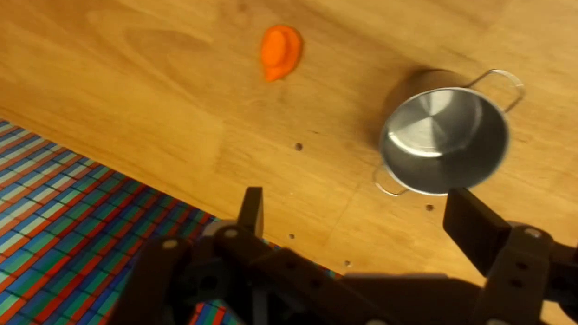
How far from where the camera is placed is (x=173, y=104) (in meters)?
0.389

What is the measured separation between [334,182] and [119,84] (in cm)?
27.2

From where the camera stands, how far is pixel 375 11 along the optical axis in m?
0.295

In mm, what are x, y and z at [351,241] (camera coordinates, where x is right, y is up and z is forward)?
(78, -98, 424)

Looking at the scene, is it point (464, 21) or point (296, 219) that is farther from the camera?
point (296, 219)

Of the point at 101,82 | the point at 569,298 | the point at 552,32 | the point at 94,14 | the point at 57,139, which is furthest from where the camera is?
the point at 57,139

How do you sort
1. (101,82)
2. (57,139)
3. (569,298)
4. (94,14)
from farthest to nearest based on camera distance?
(57,139) > (101,82) > (94,14) > (569,298)

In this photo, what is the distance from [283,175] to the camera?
401 millimetres

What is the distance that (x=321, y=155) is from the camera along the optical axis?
14.80 inches

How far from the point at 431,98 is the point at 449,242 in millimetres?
180

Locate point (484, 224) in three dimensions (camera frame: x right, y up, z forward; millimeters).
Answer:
(74, -24, 128)

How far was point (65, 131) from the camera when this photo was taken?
0.448 metres

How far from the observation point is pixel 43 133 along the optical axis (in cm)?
46.0

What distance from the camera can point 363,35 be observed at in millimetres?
307

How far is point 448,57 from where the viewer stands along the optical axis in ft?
0.981

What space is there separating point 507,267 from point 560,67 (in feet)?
0.908

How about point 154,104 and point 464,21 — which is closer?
point 464,21

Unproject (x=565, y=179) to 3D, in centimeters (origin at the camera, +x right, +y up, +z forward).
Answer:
(26.5, -1.7, 32.6)

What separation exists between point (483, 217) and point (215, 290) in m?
0.102

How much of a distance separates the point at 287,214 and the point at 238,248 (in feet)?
1.061

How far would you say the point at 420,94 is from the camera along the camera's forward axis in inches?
9.78

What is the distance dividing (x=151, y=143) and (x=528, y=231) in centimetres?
40.1

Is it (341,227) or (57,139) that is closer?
(341,227)
